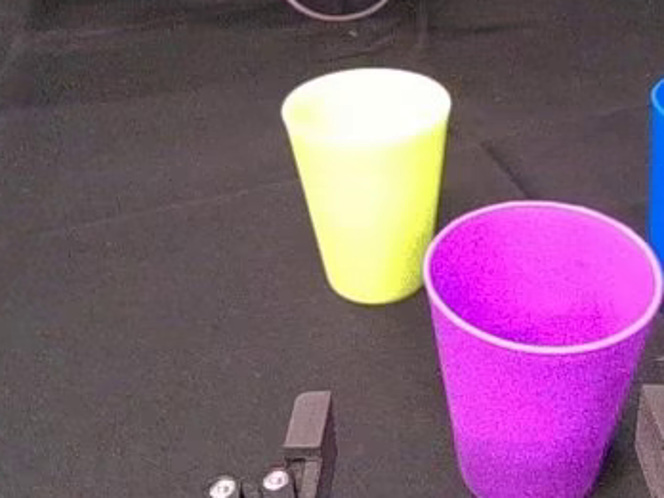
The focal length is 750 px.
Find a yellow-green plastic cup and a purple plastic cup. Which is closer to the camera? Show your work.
Yellow-green plastic cup: pixel (374, 237), depth: about 28.6 cm
Purple plastic cup: pixel (542, 289), depth: about 24.2 cm
Depths: 24.2 < 28.6
Closer to the camera: purple plastic cup
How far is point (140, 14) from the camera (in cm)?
61.1
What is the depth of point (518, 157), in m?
0.412
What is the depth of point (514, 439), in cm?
19.9
